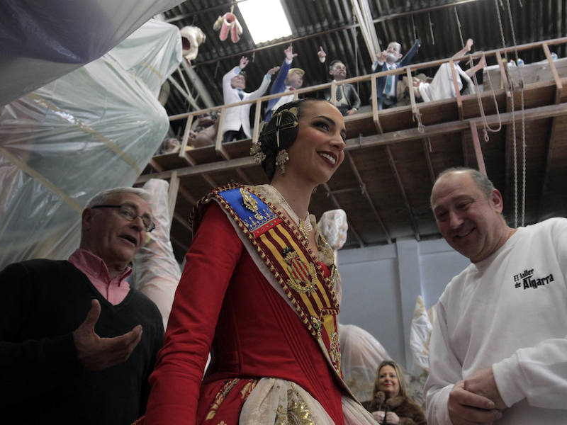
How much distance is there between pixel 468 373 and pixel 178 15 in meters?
10.6

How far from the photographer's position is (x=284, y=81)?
9.69m

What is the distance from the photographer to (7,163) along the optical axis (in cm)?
292

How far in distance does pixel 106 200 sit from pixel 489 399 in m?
1.75

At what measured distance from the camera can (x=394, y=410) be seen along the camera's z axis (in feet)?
15.9

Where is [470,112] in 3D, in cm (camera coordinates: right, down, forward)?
(270, -144, 760)

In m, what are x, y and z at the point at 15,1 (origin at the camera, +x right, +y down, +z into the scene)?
(-0.74, -0.58, 1.43)

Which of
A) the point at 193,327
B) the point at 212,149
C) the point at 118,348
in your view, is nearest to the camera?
the point at 193,327

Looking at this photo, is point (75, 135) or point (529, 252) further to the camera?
point (75, 135)

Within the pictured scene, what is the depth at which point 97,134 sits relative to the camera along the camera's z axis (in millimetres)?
3380

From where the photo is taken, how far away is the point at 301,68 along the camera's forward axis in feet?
39.5

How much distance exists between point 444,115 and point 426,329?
3.20 metres

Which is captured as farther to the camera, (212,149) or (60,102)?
(212,149)

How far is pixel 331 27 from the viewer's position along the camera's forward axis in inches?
435

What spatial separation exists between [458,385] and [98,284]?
4.48 ft

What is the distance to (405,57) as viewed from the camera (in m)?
9.75

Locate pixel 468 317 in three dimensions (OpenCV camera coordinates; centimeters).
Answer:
(64, 36, 182)

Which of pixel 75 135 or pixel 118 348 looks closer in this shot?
pixel 118 348

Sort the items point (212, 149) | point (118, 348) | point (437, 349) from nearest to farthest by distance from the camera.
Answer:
point (118, 348), point (437, 349), point (212, 149)

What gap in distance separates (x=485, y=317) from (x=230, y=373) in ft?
3.15

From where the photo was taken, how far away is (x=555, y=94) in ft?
23.4

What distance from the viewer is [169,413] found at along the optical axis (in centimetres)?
102

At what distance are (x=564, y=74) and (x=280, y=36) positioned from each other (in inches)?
225
